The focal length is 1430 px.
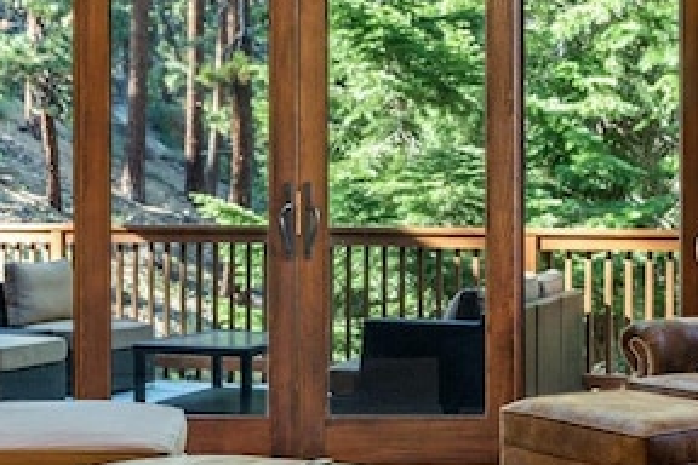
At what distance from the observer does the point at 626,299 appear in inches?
229

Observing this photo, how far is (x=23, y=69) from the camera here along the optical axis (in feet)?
18.6

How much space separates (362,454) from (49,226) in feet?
5.07

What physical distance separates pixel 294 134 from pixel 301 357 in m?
0.89

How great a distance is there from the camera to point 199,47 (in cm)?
567

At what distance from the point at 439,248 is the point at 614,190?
29.8 inches

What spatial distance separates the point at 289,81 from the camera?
5.67 m

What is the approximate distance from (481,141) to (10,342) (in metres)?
2.03

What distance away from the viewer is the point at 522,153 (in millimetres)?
5749

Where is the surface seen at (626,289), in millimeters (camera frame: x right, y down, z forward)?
(1120, 230, 5823)

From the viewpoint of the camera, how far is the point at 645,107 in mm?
5797

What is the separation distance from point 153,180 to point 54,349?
788mm

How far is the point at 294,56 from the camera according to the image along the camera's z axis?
18.6 ft

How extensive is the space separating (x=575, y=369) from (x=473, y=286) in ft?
1.80

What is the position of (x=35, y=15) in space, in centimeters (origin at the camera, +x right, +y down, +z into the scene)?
(-126, -87, 569)

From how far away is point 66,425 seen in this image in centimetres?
395

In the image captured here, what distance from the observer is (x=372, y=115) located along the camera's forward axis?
18.7ft

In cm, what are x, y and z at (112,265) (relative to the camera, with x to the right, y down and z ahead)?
(-94, 13, 568)
